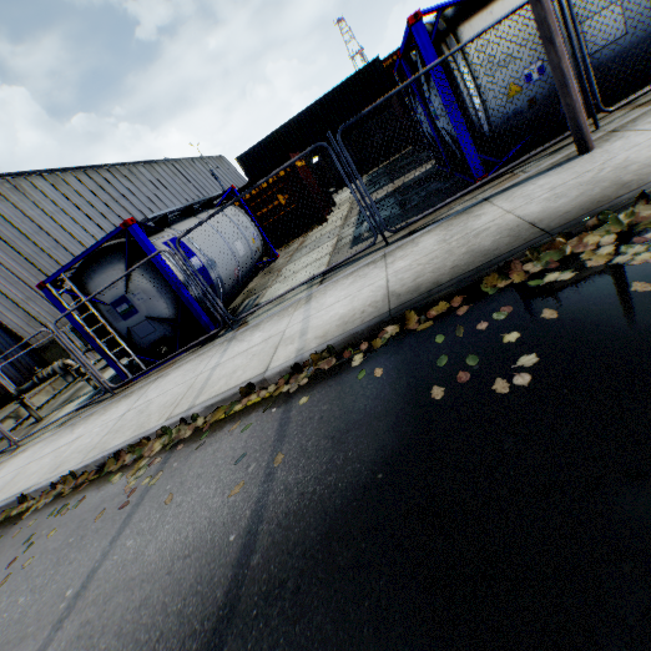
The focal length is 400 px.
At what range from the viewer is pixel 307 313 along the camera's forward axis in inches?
260

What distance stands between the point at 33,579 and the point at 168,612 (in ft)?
9.01

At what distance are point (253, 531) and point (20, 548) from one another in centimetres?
445

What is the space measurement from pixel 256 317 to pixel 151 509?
4827 mm

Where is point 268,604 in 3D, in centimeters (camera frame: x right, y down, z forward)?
(-34, 170, 238)

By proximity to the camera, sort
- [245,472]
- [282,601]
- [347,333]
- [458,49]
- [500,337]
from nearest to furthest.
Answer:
1. [282,601]
2. [500,337]
3. [245,472]
4. [347,333]
5. [458,49]

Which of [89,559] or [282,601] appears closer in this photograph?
[282,601]

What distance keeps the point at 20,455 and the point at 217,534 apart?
9545mm

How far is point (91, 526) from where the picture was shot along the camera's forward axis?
4674 millimetres

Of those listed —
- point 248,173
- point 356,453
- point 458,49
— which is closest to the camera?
point 356,453

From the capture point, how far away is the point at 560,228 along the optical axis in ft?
13.5

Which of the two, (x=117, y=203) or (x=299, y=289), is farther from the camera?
(x=117, y=203)

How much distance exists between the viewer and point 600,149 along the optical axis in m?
5.57

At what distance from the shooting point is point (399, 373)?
3.82m

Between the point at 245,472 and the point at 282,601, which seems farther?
the point at 245,472

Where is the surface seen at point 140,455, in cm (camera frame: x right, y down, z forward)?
(-271, 192, 582)

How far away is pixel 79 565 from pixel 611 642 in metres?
4.63

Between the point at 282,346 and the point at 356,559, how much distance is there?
380cm

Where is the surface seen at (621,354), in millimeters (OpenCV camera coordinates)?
(1903, 193, 2533)

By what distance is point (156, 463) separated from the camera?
5188 millimetres

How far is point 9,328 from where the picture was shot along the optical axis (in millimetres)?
19011

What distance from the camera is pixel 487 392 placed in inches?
115

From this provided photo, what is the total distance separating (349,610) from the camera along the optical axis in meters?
2.07
